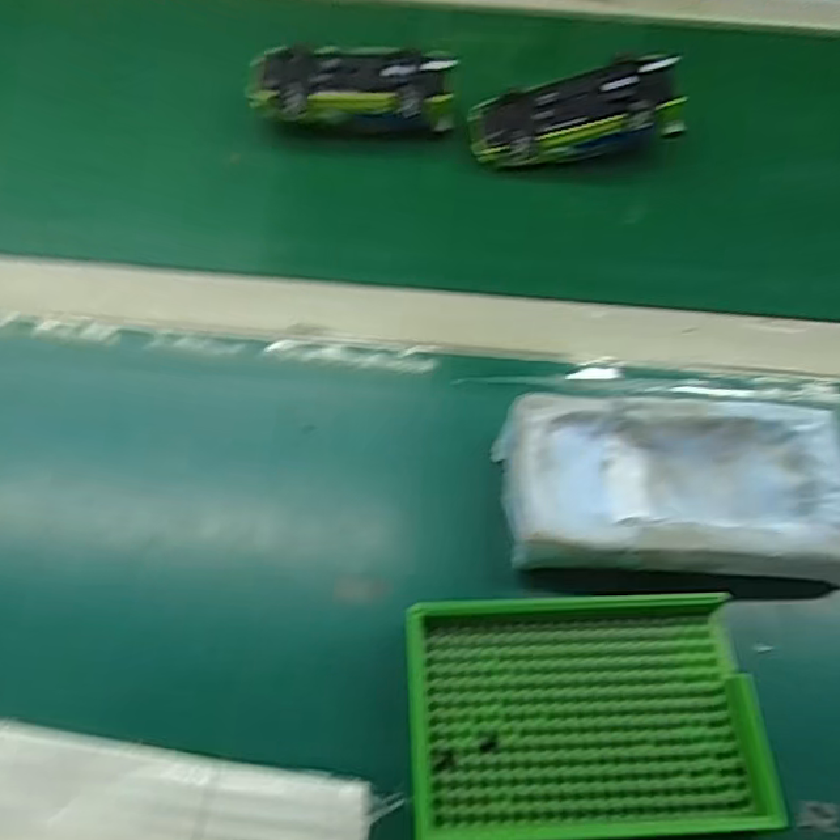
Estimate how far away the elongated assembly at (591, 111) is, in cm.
49.6
